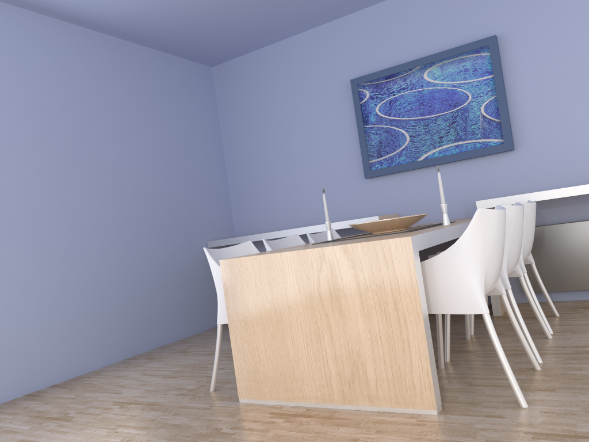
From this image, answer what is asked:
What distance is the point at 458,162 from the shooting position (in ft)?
13.8

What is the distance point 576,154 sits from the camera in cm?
377

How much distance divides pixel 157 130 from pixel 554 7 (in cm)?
340

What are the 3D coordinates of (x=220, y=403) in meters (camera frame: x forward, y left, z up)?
(2.58, 0.38, -0.92)

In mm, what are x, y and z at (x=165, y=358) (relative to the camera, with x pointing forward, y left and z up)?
(3853, 976, -1041)

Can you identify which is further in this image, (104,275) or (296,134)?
(296,134)

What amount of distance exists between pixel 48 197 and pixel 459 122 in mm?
3207

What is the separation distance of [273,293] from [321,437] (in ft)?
2.26

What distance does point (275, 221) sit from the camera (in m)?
5.18

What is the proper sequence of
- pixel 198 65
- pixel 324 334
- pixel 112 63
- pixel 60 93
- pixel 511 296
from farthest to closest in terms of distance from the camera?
pixel 198 65 → pixel 112 63 → pixel 60 93 → pixel 511 296 → pixel 324 334

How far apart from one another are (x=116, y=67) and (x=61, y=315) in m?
2.13

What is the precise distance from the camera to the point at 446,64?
4157 millimetres

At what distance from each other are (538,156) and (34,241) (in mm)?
3745

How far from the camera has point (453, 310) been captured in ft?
6.99

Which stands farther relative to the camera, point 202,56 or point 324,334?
point 202,56

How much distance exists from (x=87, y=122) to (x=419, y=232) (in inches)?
115

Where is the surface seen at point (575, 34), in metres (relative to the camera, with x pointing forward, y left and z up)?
(3.73, -2.06, 1.37)

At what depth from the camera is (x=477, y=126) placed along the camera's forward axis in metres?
4.05

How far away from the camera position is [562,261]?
378 cm

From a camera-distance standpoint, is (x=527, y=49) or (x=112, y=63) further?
(x=112, y=63)

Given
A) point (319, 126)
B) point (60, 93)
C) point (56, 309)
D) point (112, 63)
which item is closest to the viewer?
point (56, 309)

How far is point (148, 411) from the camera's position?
2623 millimetres

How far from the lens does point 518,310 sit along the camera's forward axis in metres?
2.55
